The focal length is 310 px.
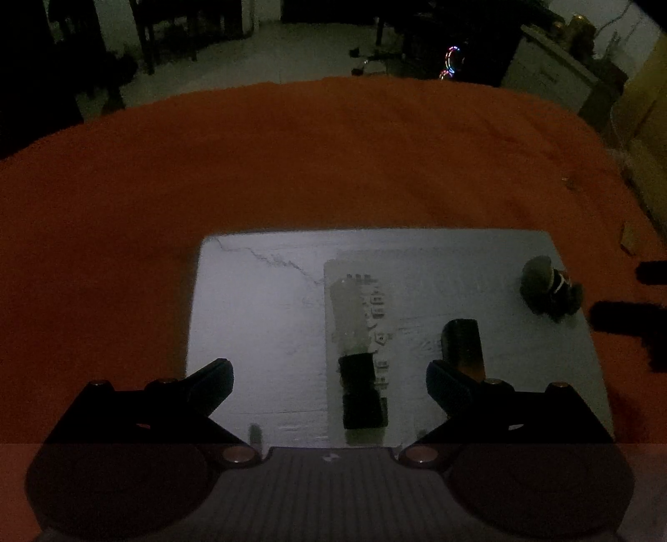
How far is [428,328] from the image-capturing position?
0.225 m

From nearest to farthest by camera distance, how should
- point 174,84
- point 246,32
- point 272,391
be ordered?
point 272,391 < point 174,84 < point 246,32

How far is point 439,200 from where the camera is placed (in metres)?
0.327

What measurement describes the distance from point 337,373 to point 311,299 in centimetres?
5.9

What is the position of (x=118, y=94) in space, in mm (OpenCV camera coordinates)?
(-1094, -1021, 1087)

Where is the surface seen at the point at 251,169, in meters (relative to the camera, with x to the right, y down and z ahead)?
(-0.090, -0.142, 0.332)

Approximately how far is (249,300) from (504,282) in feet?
0.714

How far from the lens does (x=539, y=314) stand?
0.760ft

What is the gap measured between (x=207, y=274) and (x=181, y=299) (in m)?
0.043

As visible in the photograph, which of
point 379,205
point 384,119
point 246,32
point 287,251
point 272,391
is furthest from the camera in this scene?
point 246,32

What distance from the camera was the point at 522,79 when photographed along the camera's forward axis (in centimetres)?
73.2

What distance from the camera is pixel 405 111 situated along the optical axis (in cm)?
41.4

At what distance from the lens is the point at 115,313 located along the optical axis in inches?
9.50

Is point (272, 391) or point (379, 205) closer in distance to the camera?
point (272, 391)

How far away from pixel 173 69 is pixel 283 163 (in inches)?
80.35

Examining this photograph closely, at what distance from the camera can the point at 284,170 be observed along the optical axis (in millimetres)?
333

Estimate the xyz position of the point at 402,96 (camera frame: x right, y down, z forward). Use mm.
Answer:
(123, -329, 438)

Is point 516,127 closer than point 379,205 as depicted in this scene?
No

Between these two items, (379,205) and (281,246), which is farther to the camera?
(379,205)

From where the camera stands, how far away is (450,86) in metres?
0.479

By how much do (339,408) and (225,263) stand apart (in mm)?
143

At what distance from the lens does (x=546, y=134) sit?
0.447m

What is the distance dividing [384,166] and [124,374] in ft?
1.158
